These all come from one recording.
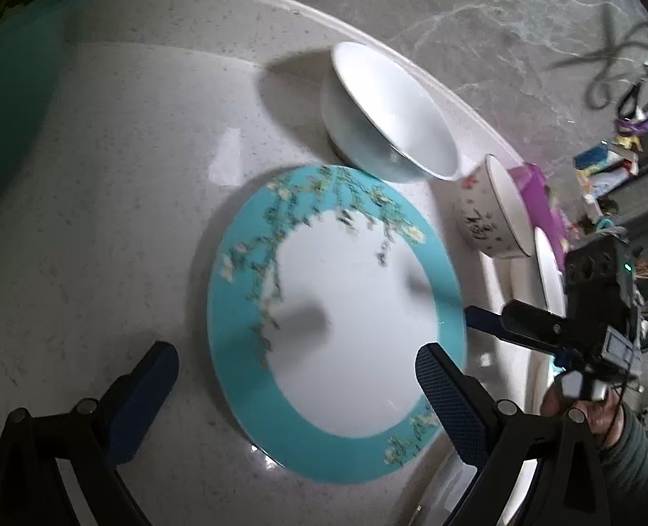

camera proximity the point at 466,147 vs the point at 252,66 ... the point at 252,66
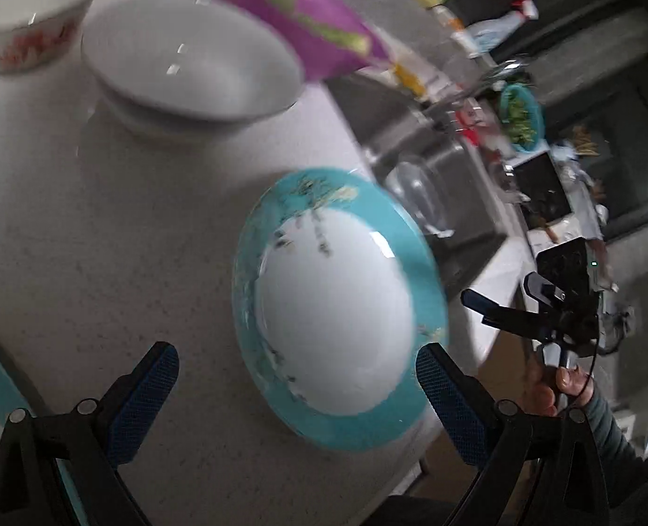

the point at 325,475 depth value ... 215 mm
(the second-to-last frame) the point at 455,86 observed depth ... 272 mm
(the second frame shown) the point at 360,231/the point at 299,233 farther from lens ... the point at 360,231
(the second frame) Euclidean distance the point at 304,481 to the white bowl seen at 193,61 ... 446 mm
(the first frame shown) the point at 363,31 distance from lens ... 201 mm
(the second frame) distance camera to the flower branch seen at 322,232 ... 274 mm
